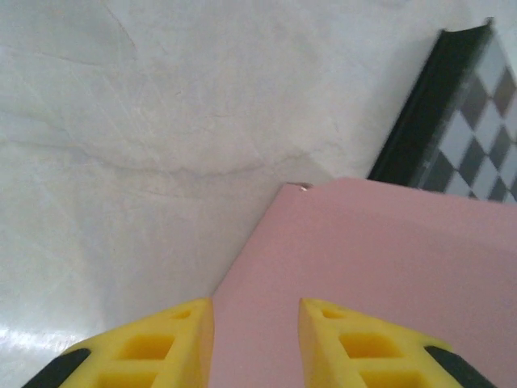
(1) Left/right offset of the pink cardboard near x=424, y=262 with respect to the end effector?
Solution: right: 7.2 cm
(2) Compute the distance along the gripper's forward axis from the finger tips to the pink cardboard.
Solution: around 4.0 cm
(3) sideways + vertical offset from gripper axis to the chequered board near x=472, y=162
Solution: right: 21.3 cm / down: 3.3 cm
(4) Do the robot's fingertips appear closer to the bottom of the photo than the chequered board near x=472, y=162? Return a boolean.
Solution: true
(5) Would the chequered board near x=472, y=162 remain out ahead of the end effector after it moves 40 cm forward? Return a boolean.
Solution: false
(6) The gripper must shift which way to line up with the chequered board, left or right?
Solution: right
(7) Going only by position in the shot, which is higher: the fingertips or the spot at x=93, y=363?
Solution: the fingertips
